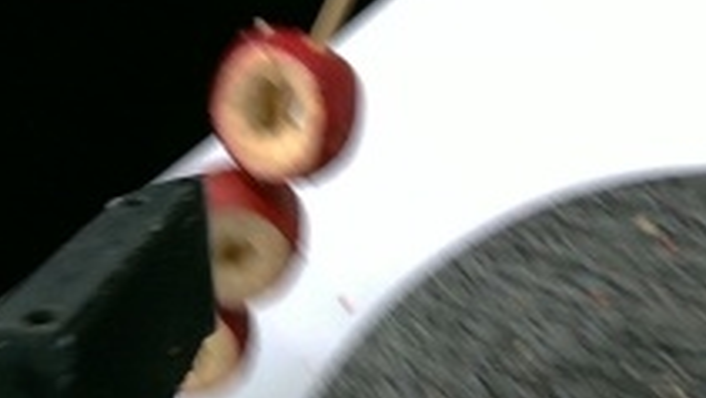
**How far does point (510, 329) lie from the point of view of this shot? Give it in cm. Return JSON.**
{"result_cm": 23.8}

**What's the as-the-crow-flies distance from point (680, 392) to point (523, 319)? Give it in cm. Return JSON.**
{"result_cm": 5.7}

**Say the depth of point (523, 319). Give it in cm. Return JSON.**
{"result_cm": 23.8}

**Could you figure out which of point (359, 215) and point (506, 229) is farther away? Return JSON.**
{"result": "point (359, 215)"}

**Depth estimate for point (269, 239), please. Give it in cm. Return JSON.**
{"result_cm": 15.6}

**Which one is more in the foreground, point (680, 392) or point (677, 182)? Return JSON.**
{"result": "point (680, 392)"}

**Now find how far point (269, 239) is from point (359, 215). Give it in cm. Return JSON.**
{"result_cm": 21.2}

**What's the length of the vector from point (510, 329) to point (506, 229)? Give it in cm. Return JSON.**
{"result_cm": 4.0}

